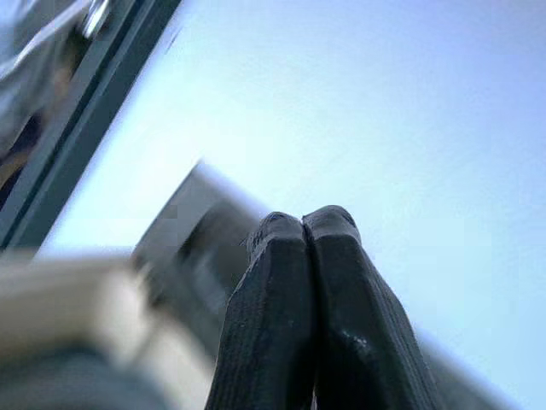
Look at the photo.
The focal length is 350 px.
Q: Camera-to-point (281, 218) range?
A: around 4.0 in
Q: What's the depth of point (202, 216) in this frame?
A: around 16.2 in
Q: Distance of point (190, 252) from the lens?
A: around 16.0 in
Q: How far is point (315, 262) from point (353, 245)?
A: around 0.4 in
Q: How far is point (281, 218) to point (389, 304)?
A: around 1.7 in
Q: 4.4 in — is point (353, 245) closer than that to the camera?
A: yes
Q: How far away from the viewer does point (276, 269) sit?
A: around 2.6 in
Q: Distance of point (315, 262) from the lens?
A: around 2.8 in
